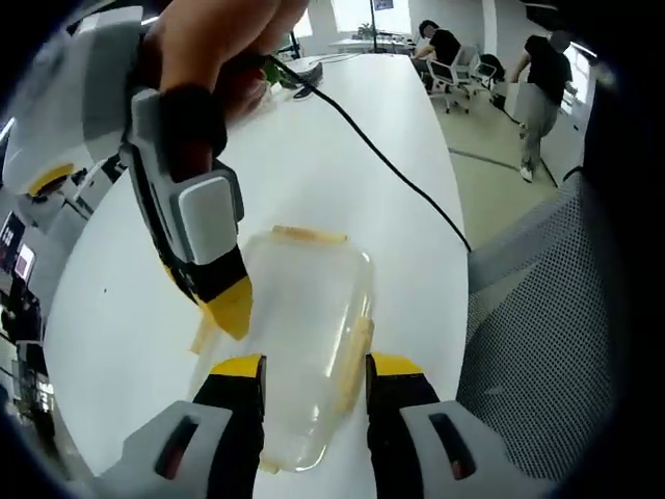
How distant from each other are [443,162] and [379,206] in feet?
0.511

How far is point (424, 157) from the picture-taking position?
317mm

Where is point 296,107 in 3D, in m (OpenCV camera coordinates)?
(-0.082, -0.388, 0.499)

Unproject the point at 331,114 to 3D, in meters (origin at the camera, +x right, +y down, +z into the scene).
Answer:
(0.011, -0.317, 0.440)

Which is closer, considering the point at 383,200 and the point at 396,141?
the point at 383,200

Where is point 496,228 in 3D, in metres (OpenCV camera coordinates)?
(1.083, -0.154, 1.106)

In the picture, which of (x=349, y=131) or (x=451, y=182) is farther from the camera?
(x=349, y=131)

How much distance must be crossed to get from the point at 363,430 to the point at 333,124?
1.653 ft

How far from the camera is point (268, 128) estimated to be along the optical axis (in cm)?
45.2

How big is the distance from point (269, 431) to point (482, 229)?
1438 millimetres

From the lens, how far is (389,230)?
0.252 m

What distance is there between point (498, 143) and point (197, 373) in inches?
103.43

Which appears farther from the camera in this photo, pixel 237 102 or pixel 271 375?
pixel 271 375

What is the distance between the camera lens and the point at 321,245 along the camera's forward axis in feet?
0.833

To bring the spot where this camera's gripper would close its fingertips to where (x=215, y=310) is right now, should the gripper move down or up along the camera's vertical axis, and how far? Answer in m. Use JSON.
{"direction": "up", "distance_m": 0.023}

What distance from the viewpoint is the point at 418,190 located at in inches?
10.88

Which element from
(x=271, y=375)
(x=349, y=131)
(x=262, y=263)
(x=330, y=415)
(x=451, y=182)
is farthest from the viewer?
(x=349, y=131)

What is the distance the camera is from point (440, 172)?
29.5 centimetres

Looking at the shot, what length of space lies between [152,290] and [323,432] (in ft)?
1.007

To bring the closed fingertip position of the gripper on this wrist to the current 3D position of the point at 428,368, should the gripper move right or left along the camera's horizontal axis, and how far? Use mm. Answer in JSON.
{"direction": "right", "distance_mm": 96}

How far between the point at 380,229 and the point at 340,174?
0.117 meters

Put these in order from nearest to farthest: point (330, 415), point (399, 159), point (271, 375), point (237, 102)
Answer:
point (237, 102)
point (330, 415)
point (271, 375)
point (399, 159)

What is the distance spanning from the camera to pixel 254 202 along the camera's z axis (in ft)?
1.028

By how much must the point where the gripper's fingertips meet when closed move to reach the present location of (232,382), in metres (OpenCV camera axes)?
(-0.035, 0.001, -0.054)

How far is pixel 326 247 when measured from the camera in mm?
251

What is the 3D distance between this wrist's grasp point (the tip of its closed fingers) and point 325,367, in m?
0.081

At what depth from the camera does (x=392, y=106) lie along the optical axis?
438 millimetres
